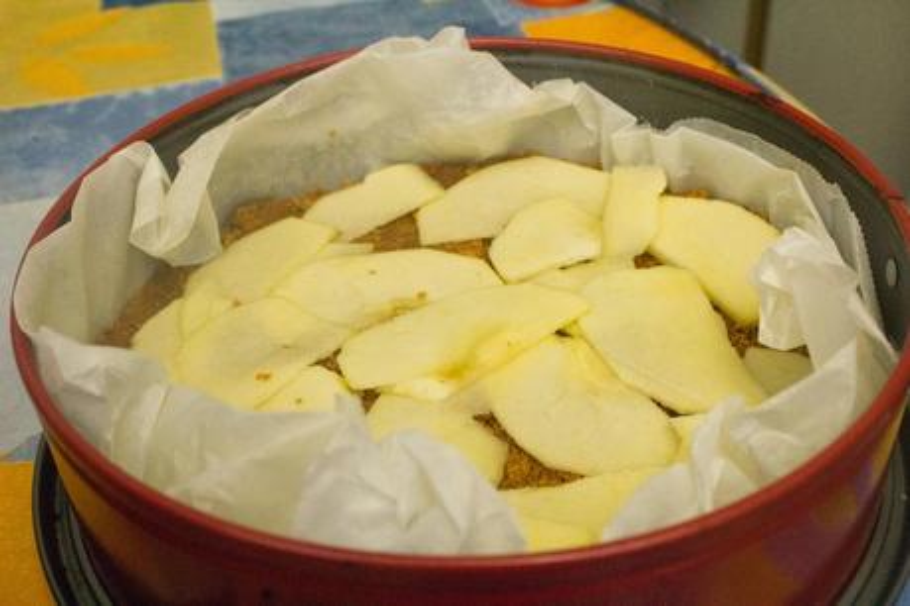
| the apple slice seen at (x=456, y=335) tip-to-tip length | 7 cm |
